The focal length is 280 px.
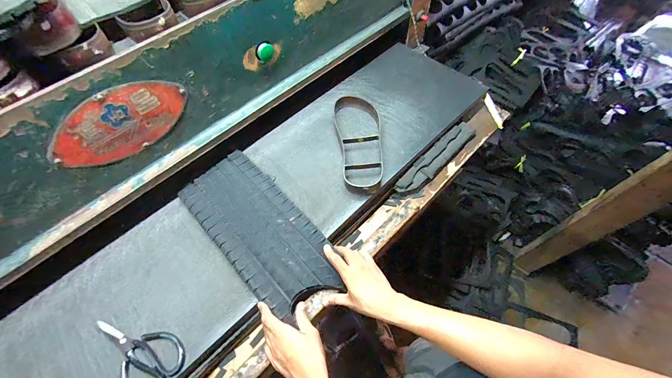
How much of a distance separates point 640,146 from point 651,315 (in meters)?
0.776

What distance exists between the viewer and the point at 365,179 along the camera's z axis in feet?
2.241

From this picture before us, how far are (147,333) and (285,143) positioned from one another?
49.7 cm

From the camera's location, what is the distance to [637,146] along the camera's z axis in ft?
4.318

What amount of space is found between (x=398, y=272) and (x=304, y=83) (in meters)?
1.171

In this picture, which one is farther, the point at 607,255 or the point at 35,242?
the point at 607,255

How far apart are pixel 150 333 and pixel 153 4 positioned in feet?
1.943

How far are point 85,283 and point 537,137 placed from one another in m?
1.897

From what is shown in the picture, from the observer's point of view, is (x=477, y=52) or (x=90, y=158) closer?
(x=90, y=158)

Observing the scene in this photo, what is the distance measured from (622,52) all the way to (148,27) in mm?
2251

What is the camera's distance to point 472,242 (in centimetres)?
151.4

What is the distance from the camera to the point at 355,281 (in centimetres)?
52.4

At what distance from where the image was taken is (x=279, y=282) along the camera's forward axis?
0.551 m

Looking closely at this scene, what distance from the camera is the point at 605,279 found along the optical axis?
4.225 feet

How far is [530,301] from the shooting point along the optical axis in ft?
4.581

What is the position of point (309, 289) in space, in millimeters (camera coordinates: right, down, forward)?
(-52, 196, 554)

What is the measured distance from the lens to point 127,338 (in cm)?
52.0

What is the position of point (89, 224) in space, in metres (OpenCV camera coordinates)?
(-0.490, 0.071, 0.567)

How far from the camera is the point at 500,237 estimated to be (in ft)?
4.855

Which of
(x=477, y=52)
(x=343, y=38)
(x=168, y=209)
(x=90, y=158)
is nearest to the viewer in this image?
(x=90, y=158)

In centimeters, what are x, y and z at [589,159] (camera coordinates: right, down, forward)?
(126.7, -14.5, 142.0)

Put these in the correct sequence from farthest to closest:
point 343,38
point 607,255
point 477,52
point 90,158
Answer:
point 477,52 > point 607,255 > point 343,38 > point 90,158
